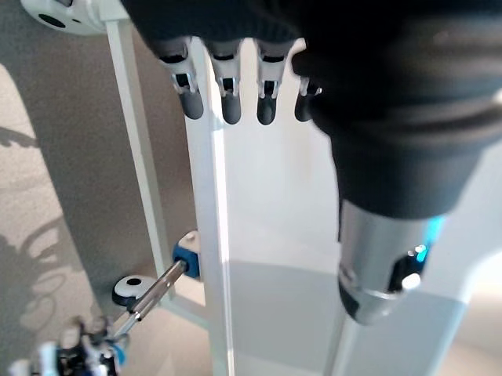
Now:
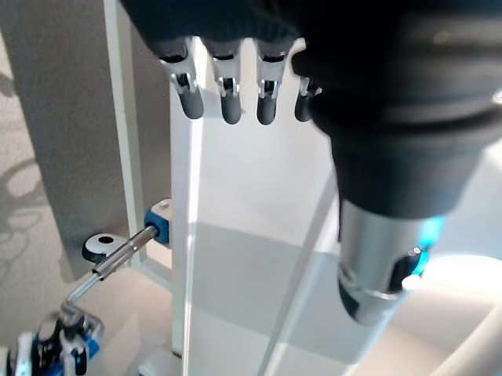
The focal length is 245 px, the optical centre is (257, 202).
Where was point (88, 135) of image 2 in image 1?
[108, 181]
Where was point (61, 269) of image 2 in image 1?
[93, 317]
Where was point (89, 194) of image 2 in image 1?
[114, 238]
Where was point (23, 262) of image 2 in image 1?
[57, 315]
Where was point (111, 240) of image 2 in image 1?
[139, 281]
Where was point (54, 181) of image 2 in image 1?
[80, 229]
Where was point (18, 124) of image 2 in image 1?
[43, 179]
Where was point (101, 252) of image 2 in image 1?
[131, 295]
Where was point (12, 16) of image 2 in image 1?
[28, 81]
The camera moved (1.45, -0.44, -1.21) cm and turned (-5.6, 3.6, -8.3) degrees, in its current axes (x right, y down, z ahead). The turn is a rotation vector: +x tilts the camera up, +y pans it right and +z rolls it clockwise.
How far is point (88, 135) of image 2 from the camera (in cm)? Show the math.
Same point in image 1: (108, 181)
Lens distortion: small
With the camera's turn undone = (108, 181) rotated by (5.6, -3.6, 8.3) degrees = (90, 131)
Shift in y = 131 - 135 = -4 px, too small to triangulate
Estimated depth ≈ 57.5 cm
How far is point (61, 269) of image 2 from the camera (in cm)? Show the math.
Same point in image 1: (93, 317)
Lens distortion: small
With the camera's turn undone = (93, 317) rotated by (5.6, -3.6, 8.3) degrees = (63, 268)
Shift in x = 63 - 61 = 2 px, too small to triangulate
Estimated depth ≈ 62.4 cm
